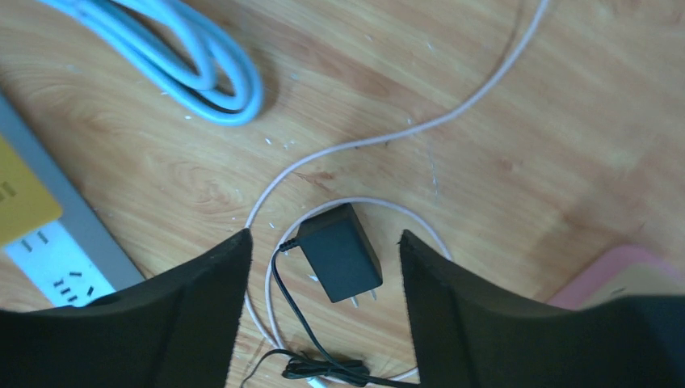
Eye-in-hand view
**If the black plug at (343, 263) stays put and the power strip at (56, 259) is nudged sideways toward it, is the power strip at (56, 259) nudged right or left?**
Right

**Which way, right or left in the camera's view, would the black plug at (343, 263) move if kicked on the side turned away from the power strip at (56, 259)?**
Left

